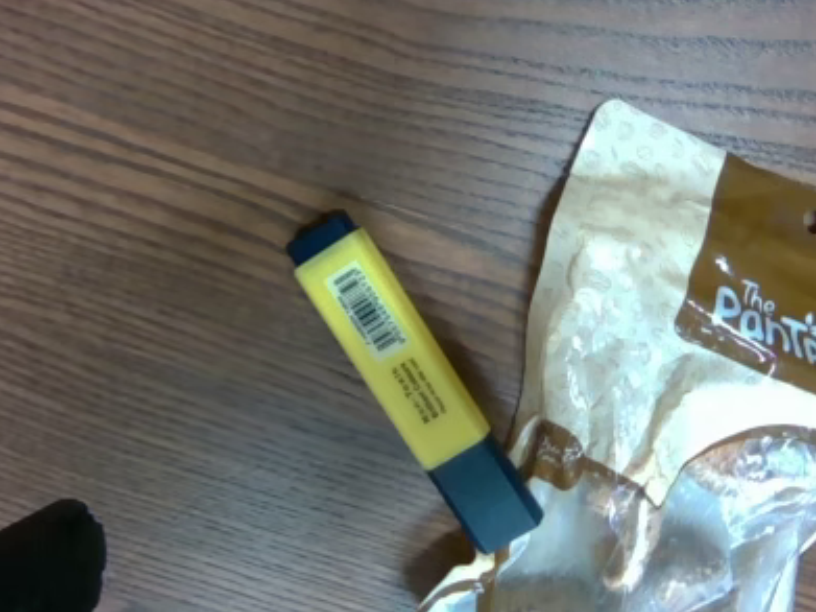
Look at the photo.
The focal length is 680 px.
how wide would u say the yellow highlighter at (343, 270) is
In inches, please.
About 1 inch
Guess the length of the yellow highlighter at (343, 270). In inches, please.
About 5 inches
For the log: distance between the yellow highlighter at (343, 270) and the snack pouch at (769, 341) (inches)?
About 5 inches
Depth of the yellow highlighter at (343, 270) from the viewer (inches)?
About 8 inches
